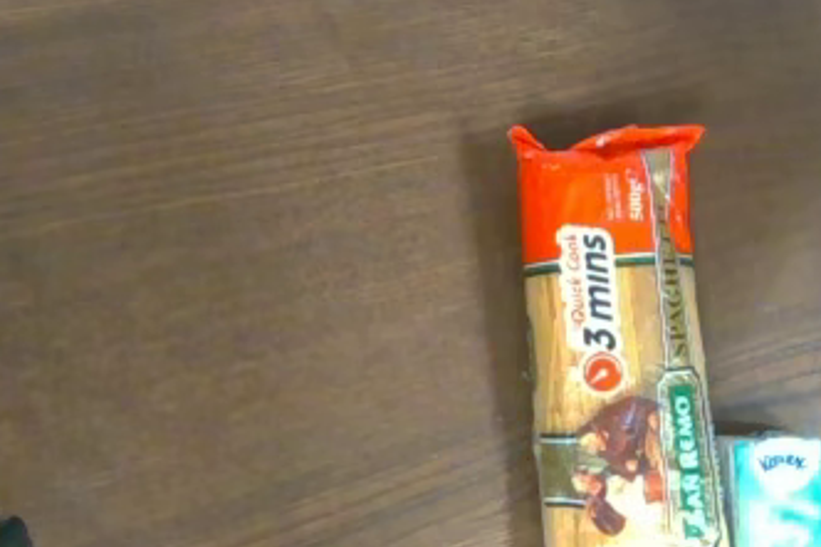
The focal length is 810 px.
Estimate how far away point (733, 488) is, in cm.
37.0
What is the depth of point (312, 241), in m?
0.377
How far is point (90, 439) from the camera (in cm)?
34.6
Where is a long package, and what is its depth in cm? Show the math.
Pixel: (626, 454)
Opposite edges: (536, 430), (708, 415)
Size in the image = sqrt((708 - 536)**2 + (430 - 415)**2) = 173 px
True size ~ 7.8 cm
Depth = focal length * true size / size in the image = 810 * 7.8 / 173 = 36.5 cm
